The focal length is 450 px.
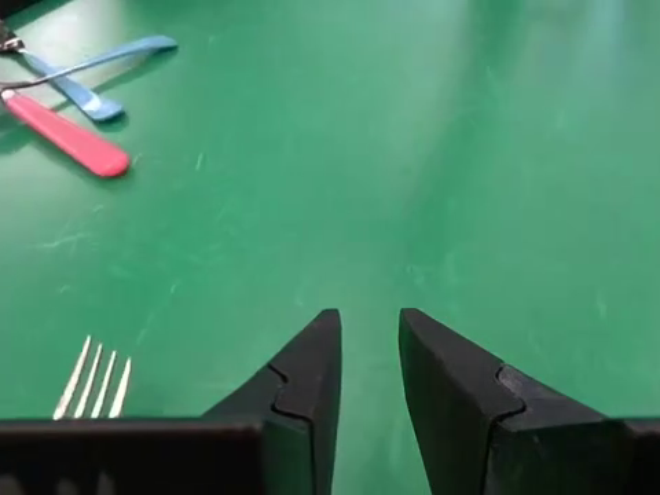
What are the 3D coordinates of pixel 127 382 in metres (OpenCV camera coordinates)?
(-0.078, 0.052, 0.170)

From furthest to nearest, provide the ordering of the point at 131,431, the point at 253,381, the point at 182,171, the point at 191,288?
the point at 182,171 > the point at 191,288 > the point at 253,381 > the point at 131,431

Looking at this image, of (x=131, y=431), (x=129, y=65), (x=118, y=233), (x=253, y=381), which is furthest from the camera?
(x=129, y=65)

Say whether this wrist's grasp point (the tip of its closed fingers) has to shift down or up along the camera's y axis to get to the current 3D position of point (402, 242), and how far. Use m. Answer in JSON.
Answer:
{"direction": "up", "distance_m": 0.022}

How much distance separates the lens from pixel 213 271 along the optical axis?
0.204m

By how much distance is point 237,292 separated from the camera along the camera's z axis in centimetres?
19.7

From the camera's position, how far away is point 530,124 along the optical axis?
0.279 metres

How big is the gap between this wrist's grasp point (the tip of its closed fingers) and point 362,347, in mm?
73

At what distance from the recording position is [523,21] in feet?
1.221

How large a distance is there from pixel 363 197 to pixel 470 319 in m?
0.086

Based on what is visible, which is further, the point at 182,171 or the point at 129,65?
the point at 129,65

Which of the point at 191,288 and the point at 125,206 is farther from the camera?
the point at 125,206

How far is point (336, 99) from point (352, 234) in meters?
0.121

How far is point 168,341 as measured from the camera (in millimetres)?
181

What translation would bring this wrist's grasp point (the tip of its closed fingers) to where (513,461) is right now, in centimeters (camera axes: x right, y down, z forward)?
(1.2, 0.6, -5.6)

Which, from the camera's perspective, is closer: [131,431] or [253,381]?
[131,431]

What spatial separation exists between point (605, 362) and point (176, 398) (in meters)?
0.167

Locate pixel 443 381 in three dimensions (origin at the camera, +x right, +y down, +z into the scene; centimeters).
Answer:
(1.9, 2.2, 7.4)

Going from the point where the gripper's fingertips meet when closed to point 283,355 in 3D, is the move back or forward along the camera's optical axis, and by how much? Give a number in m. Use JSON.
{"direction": "back", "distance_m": 0.031}

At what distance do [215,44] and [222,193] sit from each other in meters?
0.172

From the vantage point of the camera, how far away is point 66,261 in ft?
0.684

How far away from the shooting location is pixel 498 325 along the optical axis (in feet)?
0.610

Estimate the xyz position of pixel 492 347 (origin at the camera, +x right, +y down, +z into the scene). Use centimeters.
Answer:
(6.6, 4.0, 17.9)

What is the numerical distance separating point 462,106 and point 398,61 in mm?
69

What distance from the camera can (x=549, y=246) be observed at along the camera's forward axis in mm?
214

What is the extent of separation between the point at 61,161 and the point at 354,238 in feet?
0.584

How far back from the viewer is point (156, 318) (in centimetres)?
18.9
